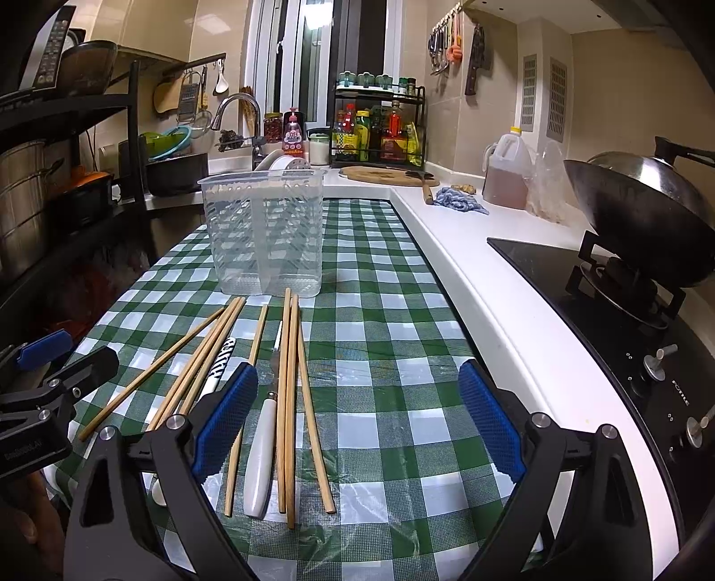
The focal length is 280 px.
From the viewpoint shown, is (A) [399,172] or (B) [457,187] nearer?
(B) [457,187]

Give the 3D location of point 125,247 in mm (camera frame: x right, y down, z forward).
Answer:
(-827, -161, 708)

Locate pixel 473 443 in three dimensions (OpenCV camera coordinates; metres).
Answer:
(0.093, 0.120, 0.180)

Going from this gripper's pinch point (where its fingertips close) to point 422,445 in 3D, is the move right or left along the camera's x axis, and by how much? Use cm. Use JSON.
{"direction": "right", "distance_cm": 4.9}

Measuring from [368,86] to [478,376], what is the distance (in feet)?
3.946

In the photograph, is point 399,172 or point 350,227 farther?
point 399,172

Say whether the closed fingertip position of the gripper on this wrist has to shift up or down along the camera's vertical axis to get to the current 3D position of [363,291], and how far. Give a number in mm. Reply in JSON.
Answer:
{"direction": "up", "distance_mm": 38}

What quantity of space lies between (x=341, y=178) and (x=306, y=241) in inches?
24.56

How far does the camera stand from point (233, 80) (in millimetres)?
933

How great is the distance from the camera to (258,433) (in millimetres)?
174

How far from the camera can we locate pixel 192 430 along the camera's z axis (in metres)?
0.066

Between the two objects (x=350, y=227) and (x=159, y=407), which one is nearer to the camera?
(x=159, y=407)

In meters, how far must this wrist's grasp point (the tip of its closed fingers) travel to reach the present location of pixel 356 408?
0.100

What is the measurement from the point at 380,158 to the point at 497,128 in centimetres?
52.4

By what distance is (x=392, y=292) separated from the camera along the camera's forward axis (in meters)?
0.364

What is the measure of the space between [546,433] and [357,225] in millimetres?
561

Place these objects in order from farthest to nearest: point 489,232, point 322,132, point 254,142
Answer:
point 322,132 > point 254,142 > point 489,232

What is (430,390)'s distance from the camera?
0.227 metres

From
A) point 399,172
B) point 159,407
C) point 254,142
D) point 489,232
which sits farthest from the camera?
point 254,142

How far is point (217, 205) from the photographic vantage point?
27.7 cm

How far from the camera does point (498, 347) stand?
211 mm

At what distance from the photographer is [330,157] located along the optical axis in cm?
110.4

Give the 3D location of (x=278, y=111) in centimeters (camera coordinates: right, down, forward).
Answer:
(-40.1, -92.1, 113.9)

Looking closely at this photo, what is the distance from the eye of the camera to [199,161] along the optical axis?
65.4cm

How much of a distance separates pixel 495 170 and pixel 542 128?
24.7 centimetres

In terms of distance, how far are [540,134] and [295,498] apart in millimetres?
984

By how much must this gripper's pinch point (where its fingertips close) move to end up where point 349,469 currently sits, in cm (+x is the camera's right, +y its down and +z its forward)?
(-0.6, 8.8, 3.5)
